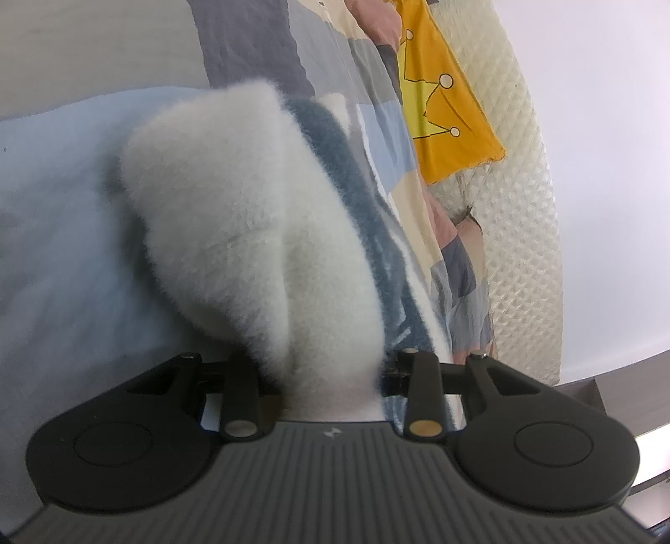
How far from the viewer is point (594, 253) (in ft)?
3.497

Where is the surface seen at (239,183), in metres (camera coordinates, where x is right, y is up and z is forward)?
(-0.029, 0.024, 0.090)

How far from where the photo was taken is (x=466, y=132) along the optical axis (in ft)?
2.841

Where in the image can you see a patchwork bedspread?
(377, 126)

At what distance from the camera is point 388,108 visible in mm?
617

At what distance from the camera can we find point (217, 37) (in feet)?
0.520

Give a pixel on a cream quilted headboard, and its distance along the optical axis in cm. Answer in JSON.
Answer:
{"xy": [515, 209], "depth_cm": 104.1}

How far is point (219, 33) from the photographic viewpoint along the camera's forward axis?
0.529 feet

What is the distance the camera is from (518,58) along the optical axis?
2.861 ft

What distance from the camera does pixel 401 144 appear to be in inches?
25.91

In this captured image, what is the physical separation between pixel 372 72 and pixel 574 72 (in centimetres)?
97.5

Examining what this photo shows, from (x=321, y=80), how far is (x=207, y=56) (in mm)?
211

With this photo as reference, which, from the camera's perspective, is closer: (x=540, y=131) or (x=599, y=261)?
(x=540, y=131)

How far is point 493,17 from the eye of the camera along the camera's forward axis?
2.566ft

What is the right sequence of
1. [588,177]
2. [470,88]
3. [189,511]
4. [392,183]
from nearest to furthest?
[189,511], [392,183], [470,88], [588,177]

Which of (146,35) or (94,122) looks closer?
(94,122)

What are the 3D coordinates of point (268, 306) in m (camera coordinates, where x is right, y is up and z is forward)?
(-0.020, -0.014, 0.093)

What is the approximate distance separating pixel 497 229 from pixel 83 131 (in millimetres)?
1233

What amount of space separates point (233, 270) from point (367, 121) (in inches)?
19.18
